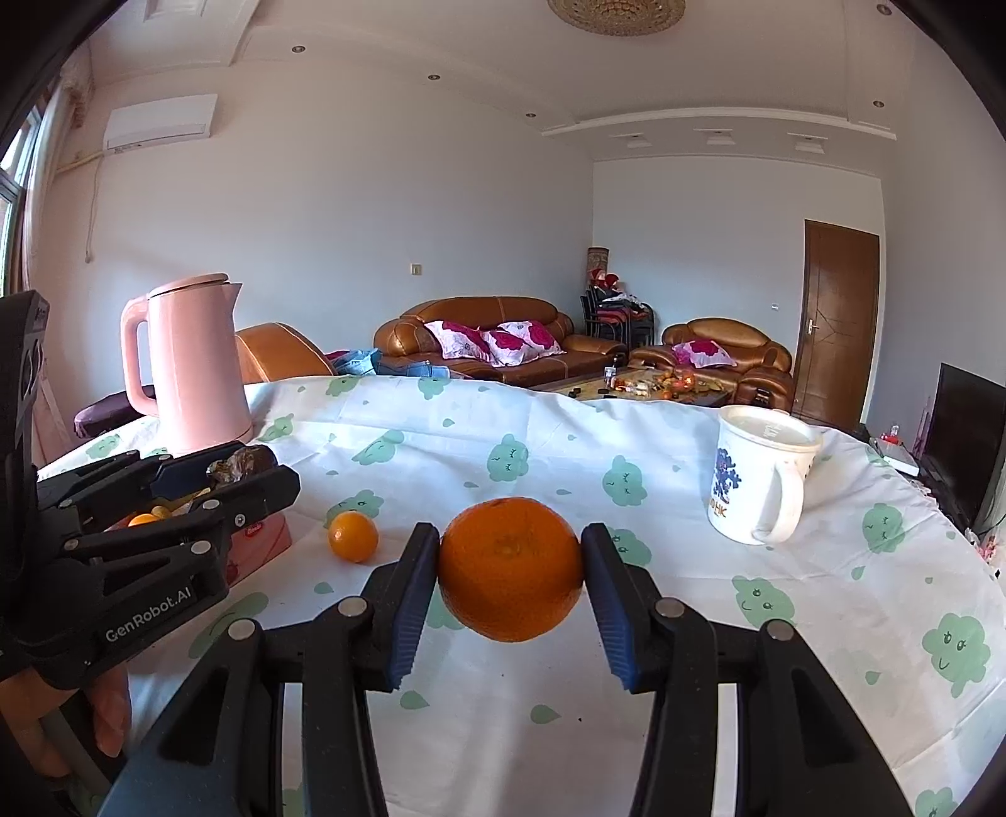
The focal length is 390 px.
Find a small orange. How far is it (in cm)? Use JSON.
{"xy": [354, 536], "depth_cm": 23.8}
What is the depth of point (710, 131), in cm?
246.7
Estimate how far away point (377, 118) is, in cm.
210.4
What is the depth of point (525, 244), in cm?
354.9
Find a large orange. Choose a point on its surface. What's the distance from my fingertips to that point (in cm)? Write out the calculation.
Where the fingertips would meet: at (510, 539), depth: about 12.9 cm
Large orange: at (511, 575), depth: about 9.9 cm
Ahead = object depth - fingertip depth = 9.9 - 12.9 = -3.0 cm
Right of the fingertips: about 0.0 cm
Down from the fingertips: about 0.2 cm
Total distance = sqrt(ahead^2 + right^2 + down^2) = sqrt((-3.0)^2 + 0.0^2 + 0.2^2) = 3.0 cm
